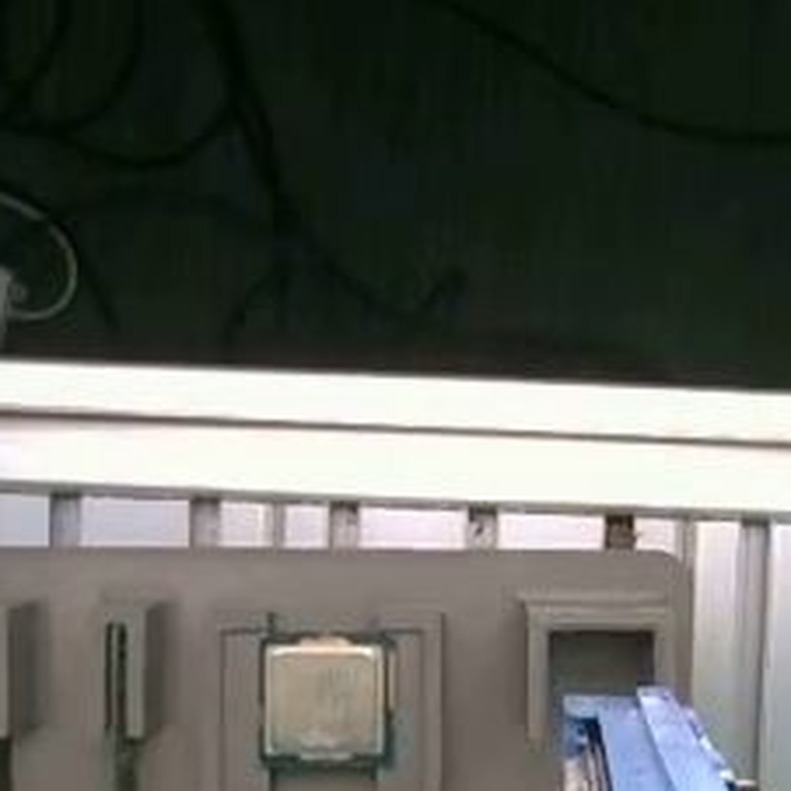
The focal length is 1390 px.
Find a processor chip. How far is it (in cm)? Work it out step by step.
Pixel: (320, 677)
Opposite edges: (325, 638), (325, 764)
Size in pixels = 764 - 638 = 126 px
Real size ~ 3.5 cm
Depth = focal length * real size / size in pixels = 1390 * 3.5 / 126 = 38.6 cm
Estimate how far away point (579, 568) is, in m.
0.398
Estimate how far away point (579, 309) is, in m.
1.222
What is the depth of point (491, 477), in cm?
40.2
